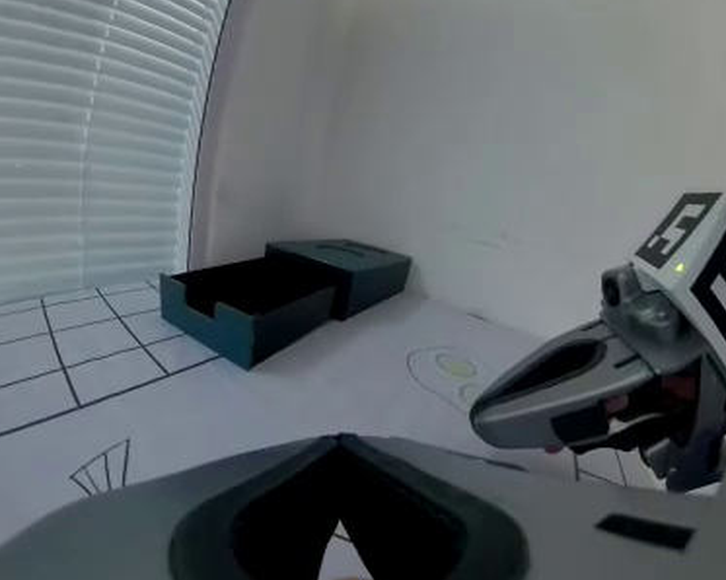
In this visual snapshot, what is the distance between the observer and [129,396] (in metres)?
0.154

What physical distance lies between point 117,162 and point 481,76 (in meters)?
0.590

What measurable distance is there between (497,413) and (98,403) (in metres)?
0.245

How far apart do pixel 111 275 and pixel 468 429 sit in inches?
17.99

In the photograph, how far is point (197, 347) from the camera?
232 mm

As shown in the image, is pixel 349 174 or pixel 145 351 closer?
pixel 145 351

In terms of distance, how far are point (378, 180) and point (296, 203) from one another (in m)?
0.167

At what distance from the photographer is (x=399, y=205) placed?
1.791 feet

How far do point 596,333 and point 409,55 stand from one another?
58.3cm

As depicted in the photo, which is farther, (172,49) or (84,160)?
(172,49)

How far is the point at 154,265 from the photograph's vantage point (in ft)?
1.227

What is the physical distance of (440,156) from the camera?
0.501m

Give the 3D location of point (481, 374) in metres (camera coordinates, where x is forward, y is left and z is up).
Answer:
(0.309, -0.132, -0.092)

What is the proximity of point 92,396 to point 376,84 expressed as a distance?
2.140 ft

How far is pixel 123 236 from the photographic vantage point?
32.1 cm

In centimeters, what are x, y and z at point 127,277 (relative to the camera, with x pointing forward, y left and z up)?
(33.9, 33.1, 2.0)

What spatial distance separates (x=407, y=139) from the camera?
1.707 ft

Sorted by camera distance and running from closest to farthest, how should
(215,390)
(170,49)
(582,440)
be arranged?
(582,440) < (215,390) < (170,49)

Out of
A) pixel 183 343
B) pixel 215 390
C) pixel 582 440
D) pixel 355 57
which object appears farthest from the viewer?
pixel 355 57

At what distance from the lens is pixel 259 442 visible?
0.520 feet

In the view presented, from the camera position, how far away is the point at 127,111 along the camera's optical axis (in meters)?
0.273

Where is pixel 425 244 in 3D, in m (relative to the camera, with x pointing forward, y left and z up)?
(0.537, -0.115, 0.084)

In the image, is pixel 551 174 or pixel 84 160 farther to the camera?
pixel 551 174
